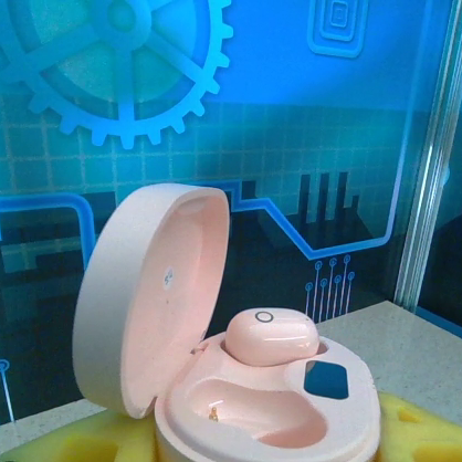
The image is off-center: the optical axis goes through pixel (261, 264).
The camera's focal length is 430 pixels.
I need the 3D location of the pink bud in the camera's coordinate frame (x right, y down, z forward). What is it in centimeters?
(0.2, 1.4, 8.7)

